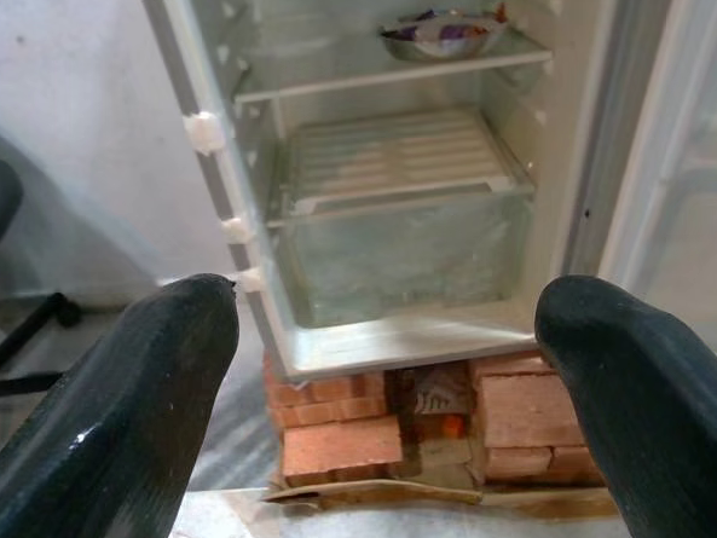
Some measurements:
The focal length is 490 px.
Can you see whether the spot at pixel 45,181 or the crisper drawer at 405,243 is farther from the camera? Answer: The spot at pixel 45,181 is more distant.
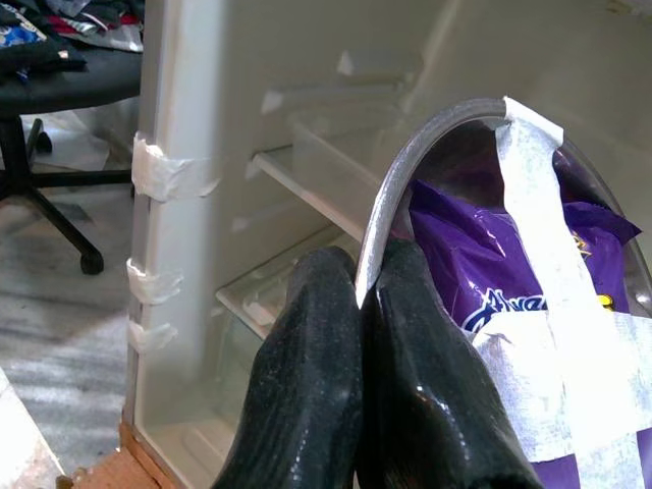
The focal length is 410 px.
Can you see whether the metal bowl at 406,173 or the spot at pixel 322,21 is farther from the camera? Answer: The spot at pixel 322,21 is more distant.
